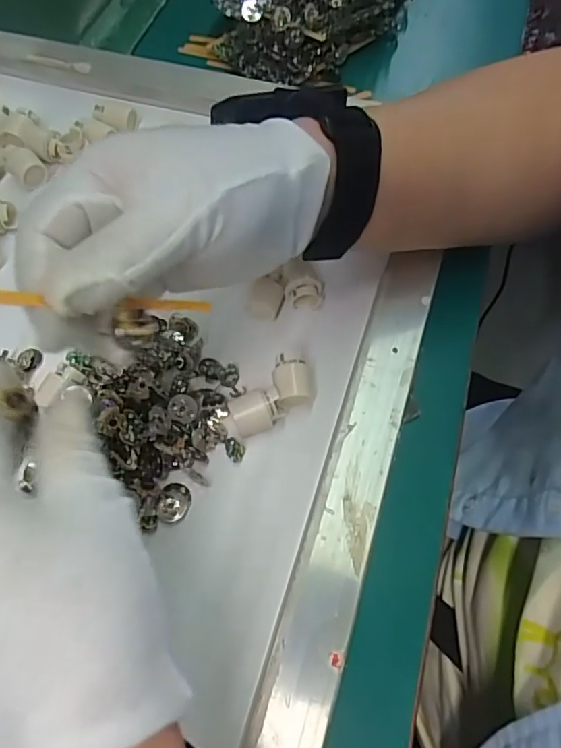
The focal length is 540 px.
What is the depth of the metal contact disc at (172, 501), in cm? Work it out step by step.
Edge pixels: (173, 482), (173, 524)
Real size: about 2.1 cm
Size in pixels = 524 - 482 = 42 px
Depth = focal length * real size / size in pixels = 540 * 2.1 / 42 = 27.0 cm
